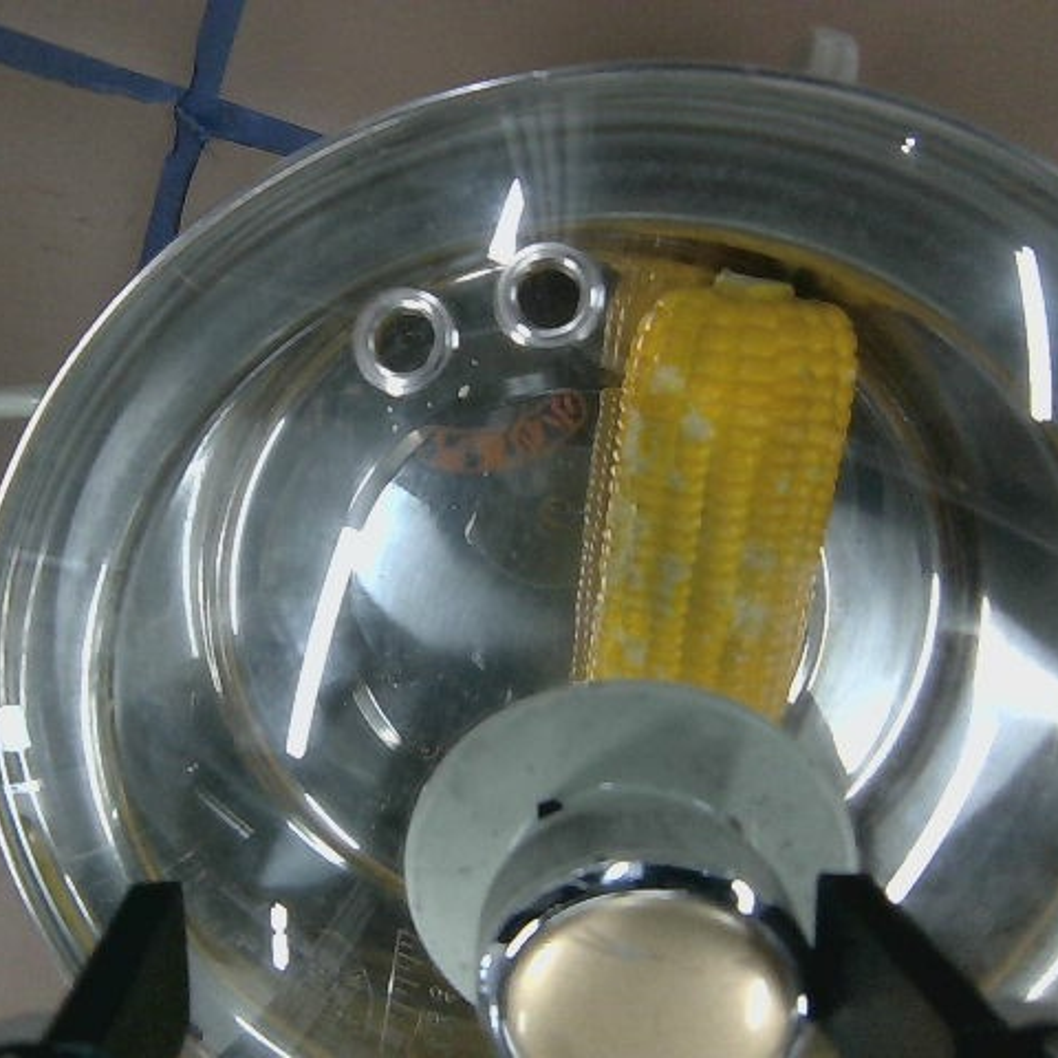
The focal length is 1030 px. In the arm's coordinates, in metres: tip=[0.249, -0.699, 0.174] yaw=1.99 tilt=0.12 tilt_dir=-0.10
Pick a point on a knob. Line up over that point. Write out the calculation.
Knob: at (631, 882)
Spot straight below the gripper: (489, 898)
Gap right in the image ≈ 0.019 m
Gap up in the image ≈ 0.015 m
Image right, in the arm's axes = (cos(yaw), sin(yaw)) = (cos(1.99), sin(1.99)) = (-0.407, 0.913)
Image up, in the arm's axes = (-sin(yaw), cos(yaw)) = (-0.913, -0.407)
Move = gap right × image right + gap up × image up = 0.019 × (-0.407, 0.913) + 0.015 × (-0.913, -0.407) = (-0.021, 0.011) m
New position = tip + move = (0.249, -0.699) + (-0.021, 0.011) = (0.228, -0.688) m
Length of the move = √((-0.021)² + 0.011²) = 0.024 m
Already lined up (within 0.02 m)? 0.024 ≥ 0.02, so no
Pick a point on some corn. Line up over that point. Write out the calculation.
Corn: at (717, 505)
Spot straight below the gripper: (489, 898)
Gap right in the image ≈ 0.050 m
Gap up in the image ≈ 0.048 m
Image right, in the arm's axes = (cos(yaw), sin(yaw)) = (cos(1.99), sin(1.99)) = (-0.407, 0.913)
Image up, in the arm's axes = (-sin(yaw), cos(yaw)) = (-0.913, -0.407)
Move = gap right × image right + gap up × image up = 0.050 × (-0.407, 0.913) + 0.048 × (-0.913, -0.407) = (-0.064, 0.026) m
New position = tip + move = (0.249, -0.699) + (-0.064, 0.026) = (0.185, -0.673) m
Length of the move = √((-0.064)² + 0.026²) = 0.069 m
Already lined up (within 0.02 m)? 0.069 ≥ 0.02, so no
